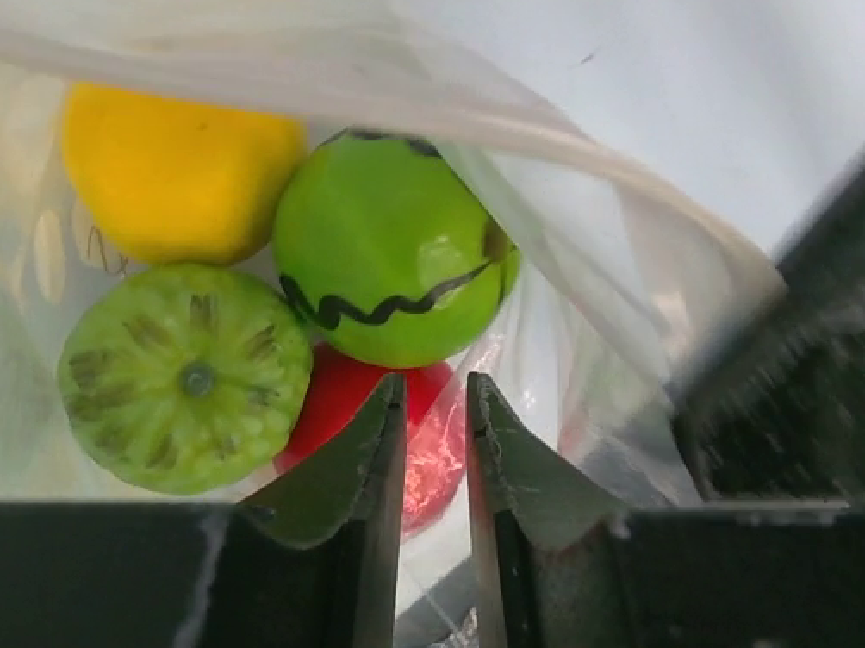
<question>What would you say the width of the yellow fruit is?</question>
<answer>2.6 inches.</answer>
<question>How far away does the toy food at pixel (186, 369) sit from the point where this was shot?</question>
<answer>7.8 inches.</answer>
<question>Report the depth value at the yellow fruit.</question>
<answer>8.1 inches.</answer>
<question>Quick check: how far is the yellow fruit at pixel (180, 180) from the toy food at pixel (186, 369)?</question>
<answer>2.3 inches.</answer>
